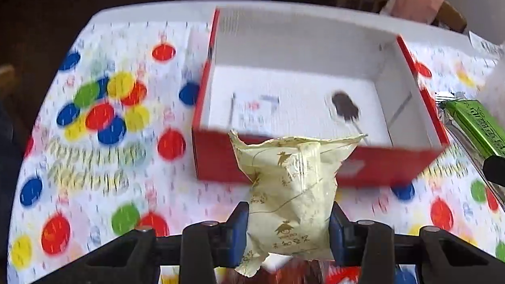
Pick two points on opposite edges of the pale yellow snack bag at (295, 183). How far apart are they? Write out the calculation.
Physical size ~ 5.6 cm
Opposite edges: (293, 255), (297, 137)
Apparent size = sqrt((297 - 293)**2 + (255 - 137)**2) = 118 px
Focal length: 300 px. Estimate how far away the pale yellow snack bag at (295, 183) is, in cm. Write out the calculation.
Distance = focal length * physical size / apparent size = 300 * 5.6 / 118 = 14.2 cm
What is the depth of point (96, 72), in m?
0.407
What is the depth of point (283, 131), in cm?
41.2
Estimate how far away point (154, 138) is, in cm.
36.5
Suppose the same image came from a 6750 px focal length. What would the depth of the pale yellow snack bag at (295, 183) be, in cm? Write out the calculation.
Distance = focal length * physical size / apparent size = 6750 * 5.6 / 118 = 320.3 cm
